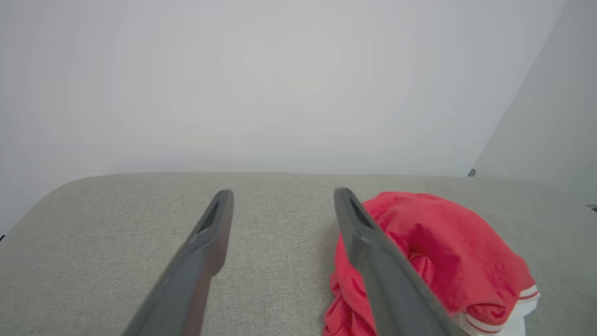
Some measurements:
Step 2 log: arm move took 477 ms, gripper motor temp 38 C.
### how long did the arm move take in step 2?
The arm move took 477 ms.

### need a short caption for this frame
A wrist camera view of a gripper over a grey surface with a bunched-up cloth on the right.

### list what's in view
A crumpled piece of fabric with striped trim, a grey surface, pale walls and two gripper fingers.

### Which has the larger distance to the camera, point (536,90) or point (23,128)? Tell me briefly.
Of point (536,90) and point (23,128), the one sitting further away is point (536,90).

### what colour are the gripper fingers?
Dark grey

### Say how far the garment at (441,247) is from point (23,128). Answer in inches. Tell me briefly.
The vector from the garment at (441,247) to point (23,128) has a length of 28.9 inches.

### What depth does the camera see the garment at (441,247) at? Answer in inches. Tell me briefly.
The distance between the lens and the garment at (441,247) is 9.1 inches.

